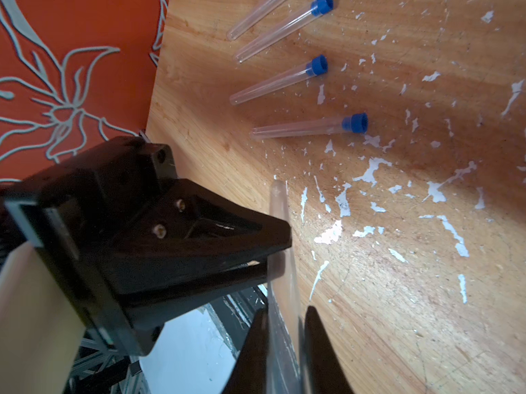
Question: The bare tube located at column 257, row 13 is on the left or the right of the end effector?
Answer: left

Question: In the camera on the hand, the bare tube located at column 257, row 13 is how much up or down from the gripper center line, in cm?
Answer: up 14.7

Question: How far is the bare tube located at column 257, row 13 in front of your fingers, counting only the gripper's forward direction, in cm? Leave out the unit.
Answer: 31.4

